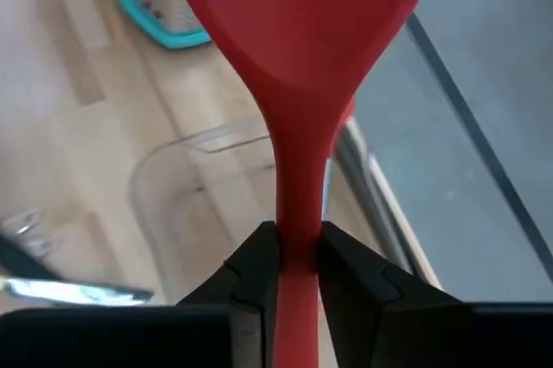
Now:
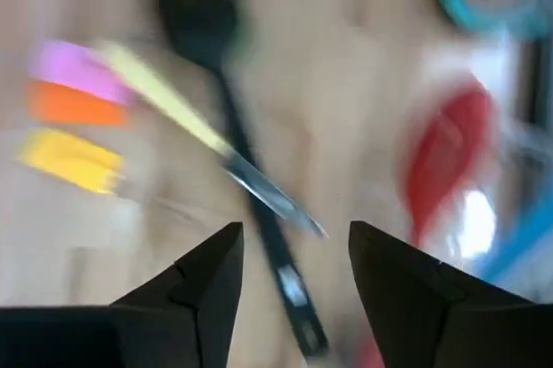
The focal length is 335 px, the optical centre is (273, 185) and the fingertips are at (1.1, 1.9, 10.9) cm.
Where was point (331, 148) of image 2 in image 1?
[115, 214]
